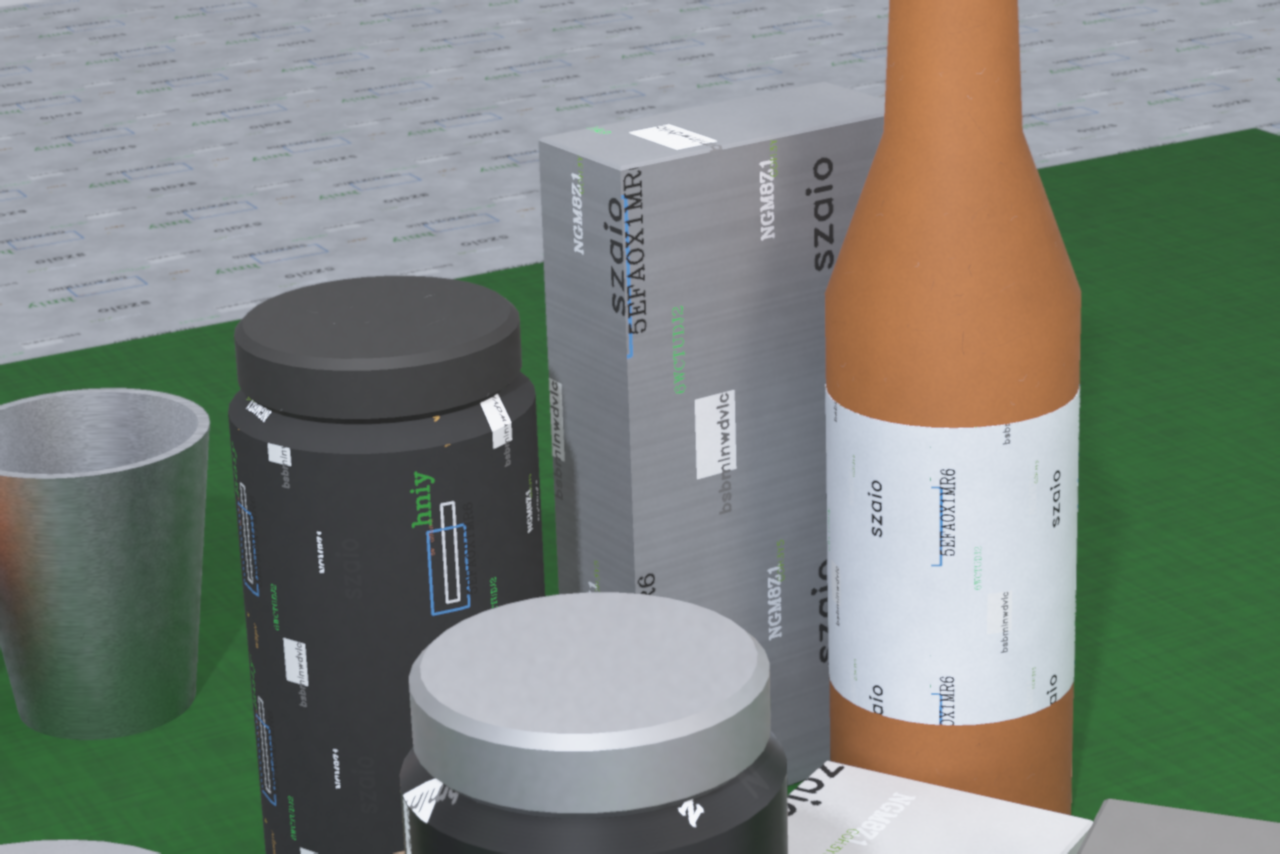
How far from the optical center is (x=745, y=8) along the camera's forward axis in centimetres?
498.5

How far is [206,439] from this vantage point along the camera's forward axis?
802 mm

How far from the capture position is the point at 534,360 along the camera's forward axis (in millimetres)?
1095

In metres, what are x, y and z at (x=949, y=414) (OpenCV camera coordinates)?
(0.071, -0.003, 0.683)

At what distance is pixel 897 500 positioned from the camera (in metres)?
0.694

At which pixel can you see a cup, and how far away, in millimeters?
[101, 558], 784 millimeters

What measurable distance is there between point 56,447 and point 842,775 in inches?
9.97

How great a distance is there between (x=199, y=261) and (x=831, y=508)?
10.058 ft

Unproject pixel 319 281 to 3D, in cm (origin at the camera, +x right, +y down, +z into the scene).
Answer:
(-38.8, -17.6, 362.0)

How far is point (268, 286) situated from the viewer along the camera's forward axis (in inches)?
142.04

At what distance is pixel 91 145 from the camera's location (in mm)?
4272

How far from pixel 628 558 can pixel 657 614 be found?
0.205 metres

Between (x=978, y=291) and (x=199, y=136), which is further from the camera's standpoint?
(x=199, y=136)

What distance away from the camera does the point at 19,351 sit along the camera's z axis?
3.405m

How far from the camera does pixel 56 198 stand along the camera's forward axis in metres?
4.012

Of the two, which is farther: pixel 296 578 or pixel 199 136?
pixel 199 136

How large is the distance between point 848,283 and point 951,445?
4.4cm

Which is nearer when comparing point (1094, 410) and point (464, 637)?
point (464, 637)
